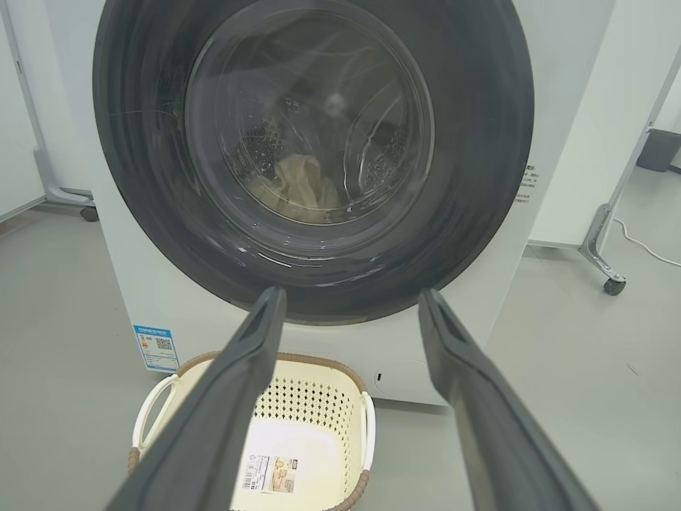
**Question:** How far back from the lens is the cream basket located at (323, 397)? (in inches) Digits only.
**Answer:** 22.3

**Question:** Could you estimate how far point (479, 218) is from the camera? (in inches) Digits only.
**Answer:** 15.5

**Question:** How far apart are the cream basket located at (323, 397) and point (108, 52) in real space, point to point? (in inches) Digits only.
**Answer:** 20.9

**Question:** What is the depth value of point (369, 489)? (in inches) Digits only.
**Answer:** 20.5

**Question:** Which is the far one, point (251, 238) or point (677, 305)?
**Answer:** point (677, 305)

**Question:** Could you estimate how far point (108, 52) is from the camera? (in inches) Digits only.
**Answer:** 13.0

